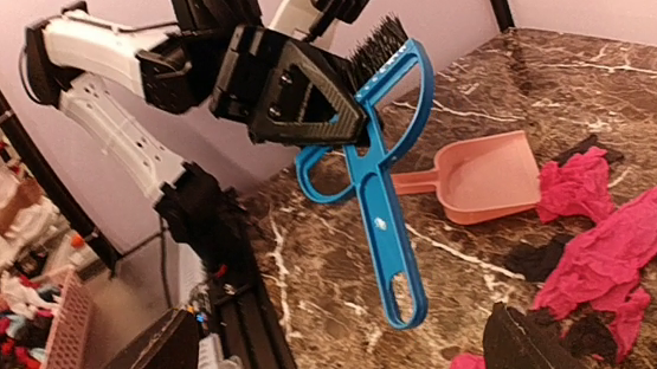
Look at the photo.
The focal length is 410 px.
If a person carried the dustpan located at <483, 180> to the blue brush located at <391, 248>, would they be moving it farther from the camera or closer to the camera? -> closer
Which direction, right or left, gets the blue brush located at <391, 248> over to the pink scrap located at <575, 187>? -> right
Is the hand placed to the left of the dustpan located at <483, 180>? -> yes
The pink scrap located at <575, 187> is the goal; which way does the blue brush located at <391, 248> move relative to the camera: farther or closer? -> farther
